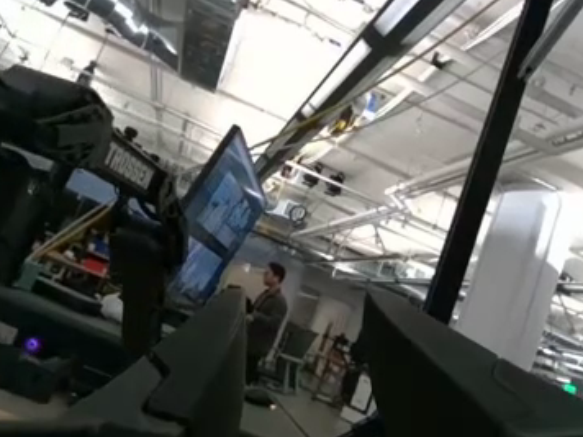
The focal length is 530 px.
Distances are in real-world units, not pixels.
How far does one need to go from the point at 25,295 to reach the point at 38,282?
0.271 feet

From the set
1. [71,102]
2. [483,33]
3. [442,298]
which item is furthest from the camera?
[483,33]

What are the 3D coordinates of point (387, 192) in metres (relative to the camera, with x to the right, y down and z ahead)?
(0.838, -0.233, 4.784)

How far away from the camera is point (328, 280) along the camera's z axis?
4.948 meters

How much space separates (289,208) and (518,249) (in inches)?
83.36

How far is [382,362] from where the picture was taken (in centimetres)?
9.3

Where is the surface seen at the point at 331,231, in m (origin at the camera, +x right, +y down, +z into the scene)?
(0.368, 0.124, 5.090)

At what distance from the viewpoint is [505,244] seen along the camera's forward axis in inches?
144.83

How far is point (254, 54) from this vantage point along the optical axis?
3.578m

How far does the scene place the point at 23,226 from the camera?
1.049 feet

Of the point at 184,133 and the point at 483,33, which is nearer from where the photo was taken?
the point at 483,33

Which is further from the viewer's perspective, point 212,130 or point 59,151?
point 212,130

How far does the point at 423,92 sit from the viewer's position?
3276 millimetres

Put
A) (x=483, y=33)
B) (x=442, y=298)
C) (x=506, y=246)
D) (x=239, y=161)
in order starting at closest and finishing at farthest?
1. (x=442, y=298)
2. (x=239, y=161)
3. (x=483, y=33)
4. (x=506, y=246)

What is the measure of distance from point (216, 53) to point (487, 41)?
1550 mm

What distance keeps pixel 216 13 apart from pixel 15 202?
2768 millimetres

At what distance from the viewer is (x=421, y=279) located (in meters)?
4.896

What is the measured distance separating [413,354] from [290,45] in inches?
135.13

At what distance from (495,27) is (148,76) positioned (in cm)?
277.9

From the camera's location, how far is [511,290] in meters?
3.528

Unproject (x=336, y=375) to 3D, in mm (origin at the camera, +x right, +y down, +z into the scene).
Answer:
(368, 1324, 4497)

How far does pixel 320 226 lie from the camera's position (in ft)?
16.544

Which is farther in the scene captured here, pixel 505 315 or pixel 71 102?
pixel 505 315
